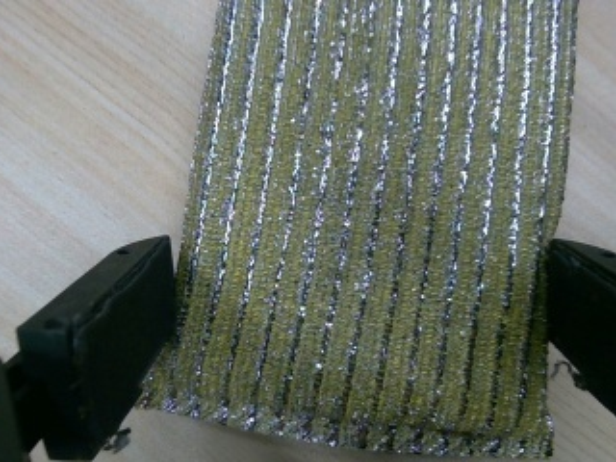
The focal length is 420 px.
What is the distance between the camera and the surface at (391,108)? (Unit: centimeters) 9.3 cm.
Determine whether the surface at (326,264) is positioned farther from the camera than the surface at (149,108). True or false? False.
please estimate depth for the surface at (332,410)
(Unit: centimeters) 8.6 cm.
